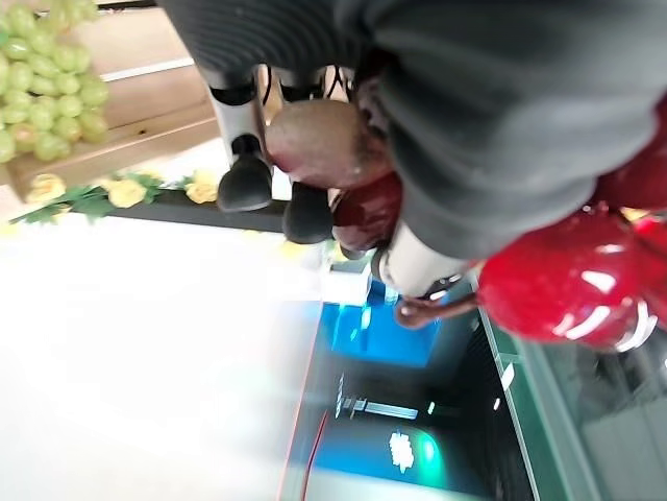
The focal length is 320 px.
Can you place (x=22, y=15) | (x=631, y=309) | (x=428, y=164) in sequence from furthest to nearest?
(x=22, y=15) > (x=631, y=309) > (x=428, y=164)

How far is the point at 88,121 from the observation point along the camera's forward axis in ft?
1.168

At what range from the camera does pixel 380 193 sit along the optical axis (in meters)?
0.111

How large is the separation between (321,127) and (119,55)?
43.5cm

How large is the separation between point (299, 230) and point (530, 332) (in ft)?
0.281

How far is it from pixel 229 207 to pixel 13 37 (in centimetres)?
36.3

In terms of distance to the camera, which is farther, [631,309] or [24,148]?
[24,148]

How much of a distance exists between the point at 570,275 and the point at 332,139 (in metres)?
0.084

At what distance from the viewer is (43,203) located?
1.021 ft

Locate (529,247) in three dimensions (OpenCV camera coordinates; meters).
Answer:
(0.057, -0.006, 0.098)

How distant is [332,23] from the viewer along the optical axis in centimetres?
7.6

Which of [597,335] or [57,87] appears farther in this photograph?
[57,87]

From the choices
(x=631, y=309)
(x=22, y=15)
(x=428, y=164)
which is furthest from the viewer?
(x=22, y=15)

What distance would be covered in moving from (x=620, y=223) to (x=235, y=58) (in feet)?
0.390

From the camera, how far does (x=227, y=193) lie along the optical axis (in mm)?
128

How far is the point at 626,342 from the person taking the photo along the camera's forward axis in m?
0.101

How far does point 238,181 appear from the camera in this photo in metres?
0.128

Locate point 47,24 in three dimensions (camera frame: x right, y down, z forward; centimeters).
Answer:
(-29.3, -24.4, 31.9)

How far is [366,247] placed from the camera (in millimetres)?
125

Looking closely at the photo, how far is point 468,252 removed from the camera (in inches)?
3.07

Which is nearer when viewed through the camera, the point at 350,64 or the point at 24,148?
the point at 350,64

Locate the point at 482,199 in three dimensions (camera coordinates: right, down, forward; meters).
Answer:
(0.027, -0.014, 0.064)

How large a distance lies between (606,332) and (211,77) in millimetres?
150
